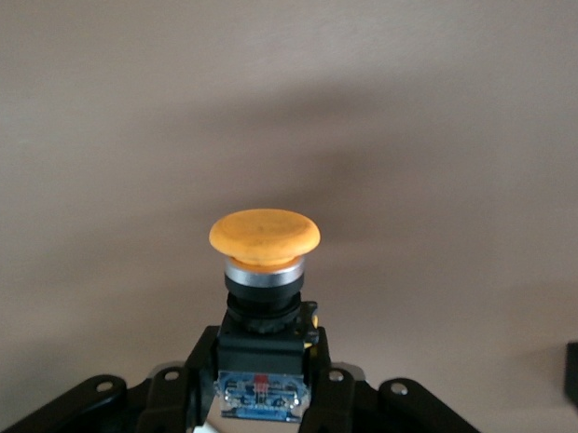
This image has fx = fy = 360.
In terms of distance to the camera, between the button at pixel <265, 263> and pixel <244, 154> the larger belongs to pixel <244, 154>.
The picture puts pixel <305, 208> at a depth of 0.344m.
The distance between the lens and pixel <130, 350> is 0.434m.
